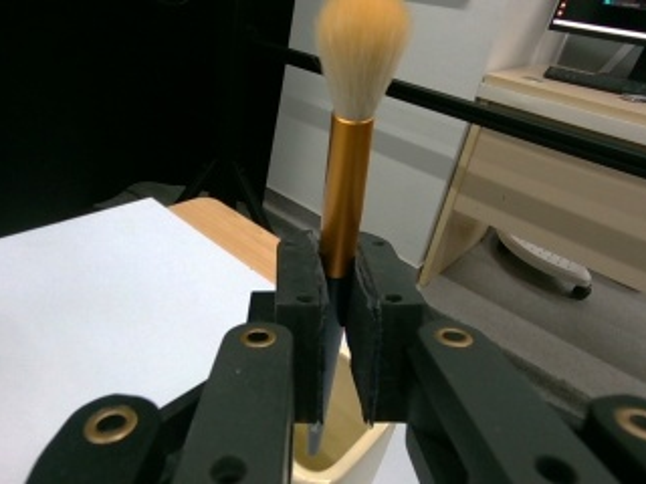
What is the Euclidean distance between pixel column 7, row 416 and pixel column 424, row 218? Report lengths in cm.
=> Roughly 135 cm
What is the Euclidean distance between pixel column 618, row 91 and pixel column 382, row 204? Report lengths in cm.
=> Roughly 75 cm
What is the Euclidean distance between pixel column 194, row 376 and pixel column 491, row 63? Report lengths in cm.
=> Roughly 120 cm
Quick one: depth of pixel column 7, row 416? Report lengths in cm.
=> Roughly 29 cm
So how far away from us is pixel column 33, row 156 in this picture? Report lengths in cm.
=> Roughly 99 cm
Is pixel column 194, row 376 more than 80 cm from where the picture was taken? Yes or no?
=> No
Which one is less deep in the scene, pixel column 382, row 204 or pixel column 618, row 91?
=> Pixel column 618, row 91
